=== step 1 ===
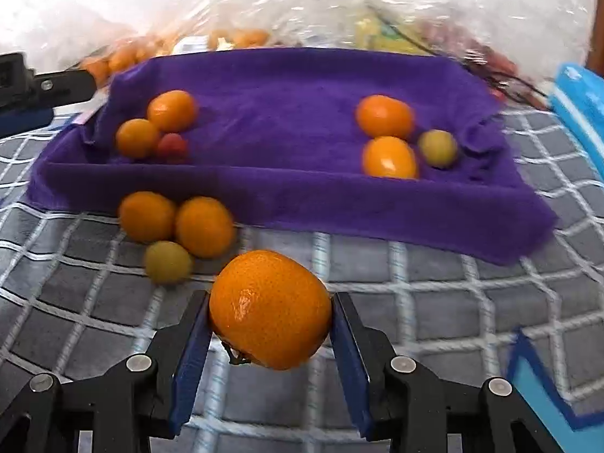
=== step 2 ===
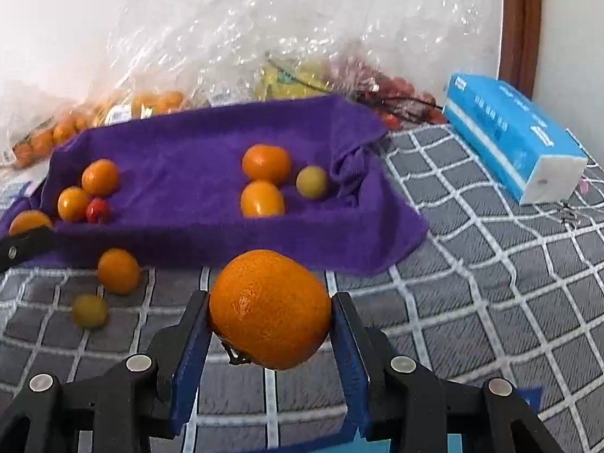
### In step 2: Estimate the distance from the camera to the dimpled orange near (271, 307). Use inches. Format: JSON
{"value_in": 3.8}

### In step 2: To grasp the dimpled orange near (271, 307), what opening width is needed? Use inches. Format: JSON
{"value_in": 1.6}

